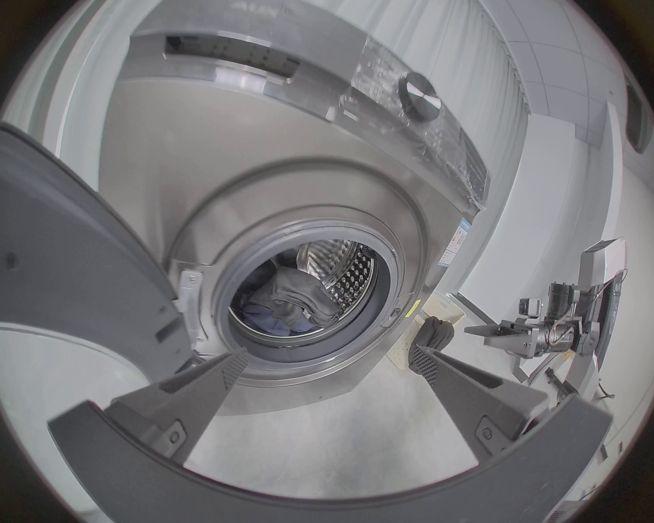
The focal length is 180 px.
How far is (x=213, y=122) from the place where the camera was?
0.105m

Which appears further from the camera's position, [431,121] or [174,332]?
[431,121]

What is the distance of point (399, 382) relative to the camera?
2.342ft

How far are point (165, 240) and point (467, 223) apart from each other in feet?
1.634

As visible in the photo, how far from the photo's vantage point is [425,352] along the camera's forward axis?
8.1 cm

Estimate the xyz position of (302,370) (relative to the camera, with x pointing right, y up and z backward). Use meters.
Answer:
(-0.051, -0.239, -0.346)

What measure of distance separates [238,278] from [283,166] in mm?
130

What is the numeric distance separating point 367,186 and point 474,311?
252.0 centimetres

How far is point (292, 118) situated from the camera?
12.5 centimetres

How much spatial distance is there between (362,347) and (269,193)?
0.399 meters

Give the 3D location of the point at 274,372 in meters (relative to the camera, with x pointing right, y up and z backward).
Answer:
(-0.105, -0.228, -0.315)

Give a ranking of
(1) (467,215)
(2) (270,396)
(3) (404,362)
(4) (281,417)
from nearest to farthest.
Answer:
(1) (467,215), (2) (270,396), (4) (281,417), (3) (404,362)

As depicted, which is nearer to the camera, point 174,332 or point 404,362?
point 174,332

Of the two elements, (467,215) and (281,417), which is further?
(281,417)

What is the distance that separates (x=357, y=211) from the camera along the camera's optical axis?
0.212 metres

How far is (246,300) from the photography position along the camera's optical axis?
1.405 ft

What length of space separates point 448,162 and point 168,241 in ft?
1.166

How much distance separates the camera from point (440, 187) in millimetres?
228

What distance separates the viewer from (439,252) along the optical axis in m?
0.319

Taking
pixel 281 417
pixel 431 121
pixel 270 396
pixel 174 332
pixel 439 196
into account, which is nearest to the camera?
pixel 174 332

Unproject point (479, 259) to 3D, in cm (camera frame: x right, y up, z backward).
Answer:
(187.7, 1.2, -175.8)

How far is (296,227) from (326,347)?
12.23 inches

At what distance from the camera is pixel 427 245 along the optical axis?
293 mm
